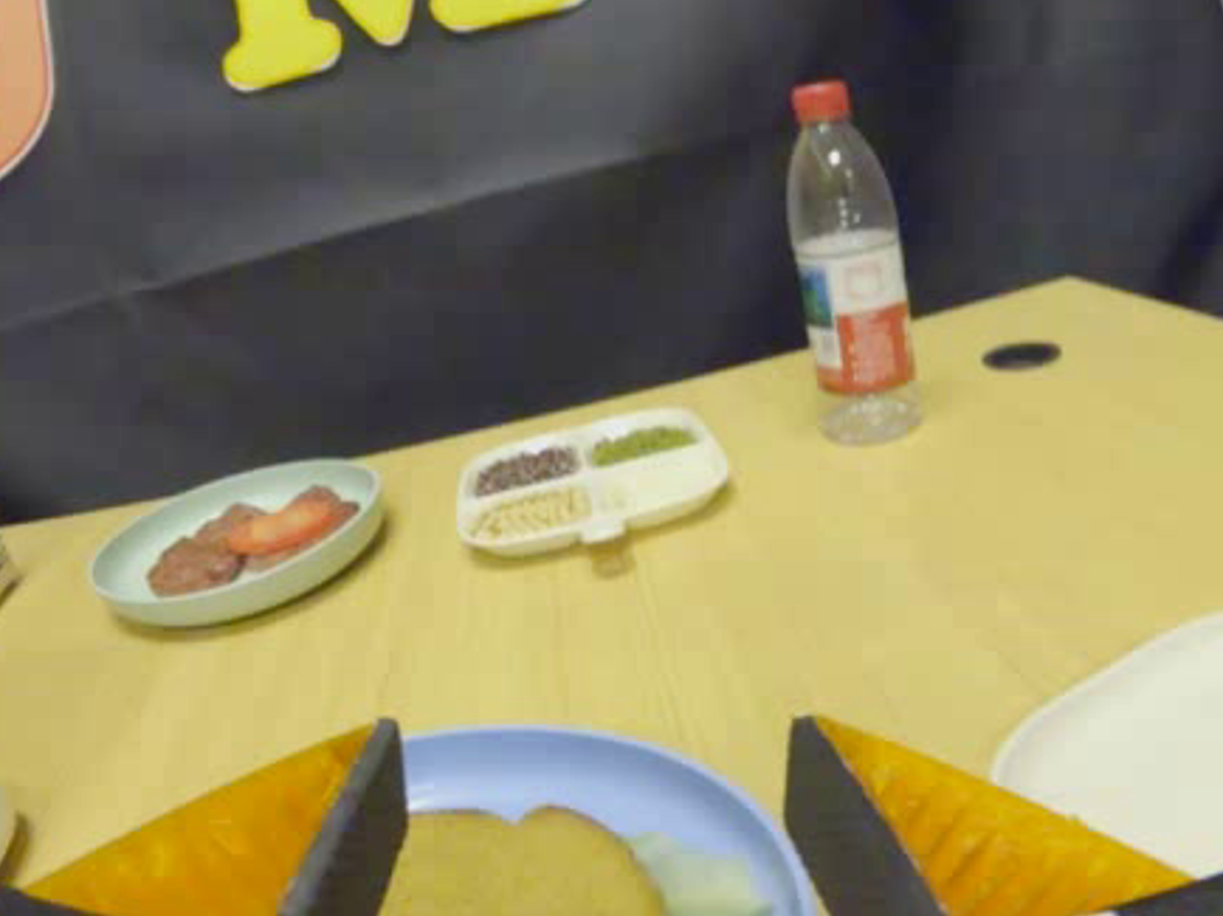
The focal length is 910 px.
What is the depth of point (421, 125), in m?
0.789
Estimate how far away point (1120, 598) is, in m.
0.309
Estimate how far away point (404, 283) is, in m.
0.806
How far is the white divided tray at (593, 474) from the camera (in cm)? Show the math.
Physical span ~ 16.2 cm
Edges: (456, 517), (722, 453)
Apparent span = sqrt((722 - 456)**2 + (517 - 453)**2) = 274 px
Depth = focal length * physical span / apparent span = 910 * 16.2 / 274 = 53.8 cm
